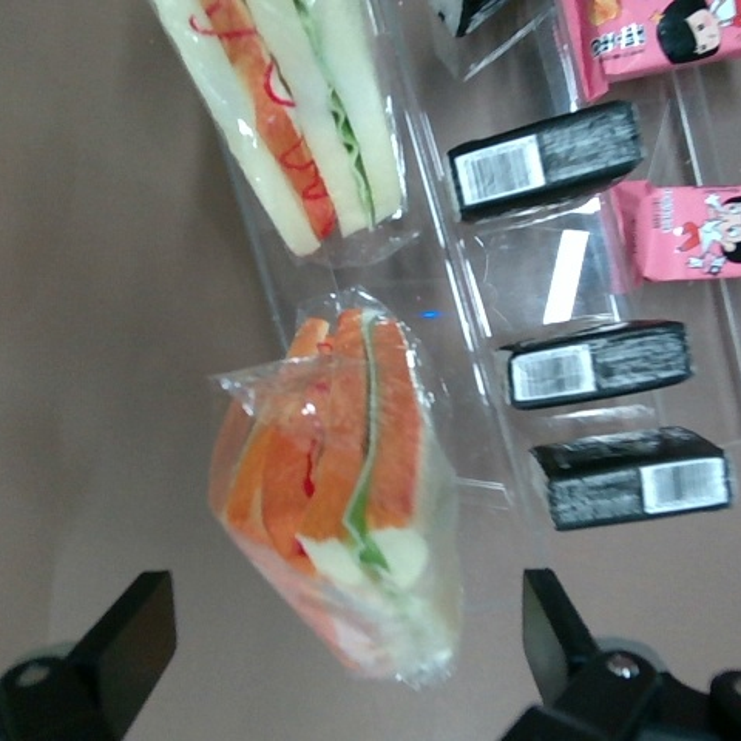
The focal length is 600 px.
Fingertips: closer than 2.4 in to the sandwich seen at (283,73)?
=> Nope
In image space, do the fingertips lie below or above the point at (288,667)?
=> Above
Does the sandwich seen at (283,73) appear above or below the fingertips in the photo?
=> Above
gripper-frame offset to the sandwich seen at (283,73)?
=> Left 0.9 in; up 5.5 in; forward 1.6 in
